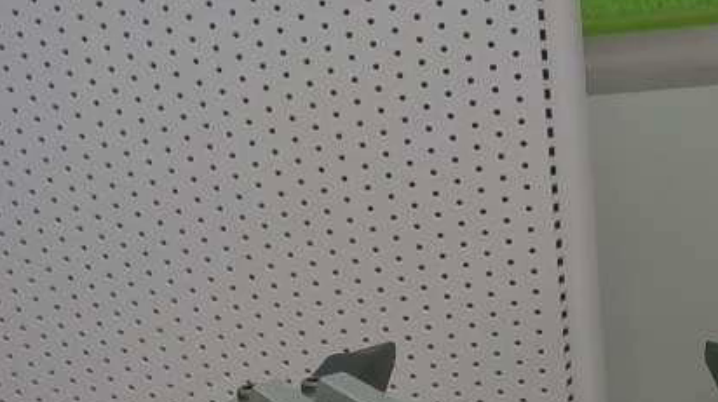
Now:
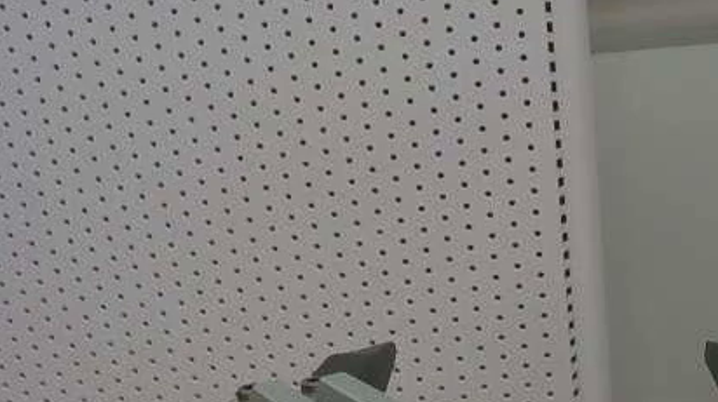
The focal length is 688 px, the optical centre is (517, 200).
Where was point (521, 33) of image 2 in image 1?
[521, 120]
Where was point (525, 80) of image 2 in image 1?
[525, 166]
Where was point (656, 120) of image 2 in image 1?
[652, 161]
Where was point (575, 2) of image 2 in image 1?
[574, 88]
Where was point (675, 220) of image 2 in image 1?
[671, 258]
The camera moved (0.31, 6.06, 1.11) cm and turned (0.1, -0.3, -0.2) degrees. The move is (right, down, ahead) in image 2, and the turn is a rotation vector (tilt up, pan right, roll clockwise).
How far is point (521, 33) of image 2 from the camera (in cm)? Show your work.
In image 1: (521, 120)
Lens distortion: small
Without the rotation = (521, 120) rotated by (-0.1, 0.3, 0.2) degrees = (525, 121)
Shift in y = 121 - 33 = 88 px
Pixels from centre = 121 - 200 = -79 px
Depth = (focal length × move down - pixels from centre × move ahead) / shift = (688 × 6.06 - (-79) × 1.11) / 88 = (4169.28 - (-87.69)) / 88 = 4256.97 / 88 = 48.4 cm
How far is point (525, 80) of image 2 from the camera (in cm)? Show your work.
In image 1: (525, 166)
Lens distortion: small
Without the rotation = (525, 166) rotated by (-0.1, 0.3, 0.2) degrees = (529, 167)
Shift in y = 167 - 80 = 87 px
Pixels from centre = 167 - 200 = -33 px
Depth = (focal length × move down - pixels from centre × move ahead) / shift = (688 × 6.06 - (-33) × 1.11) / 87 = (4169.28 - (-36.63)) / 87 = 4205.91 / 87 = 48.3 cm
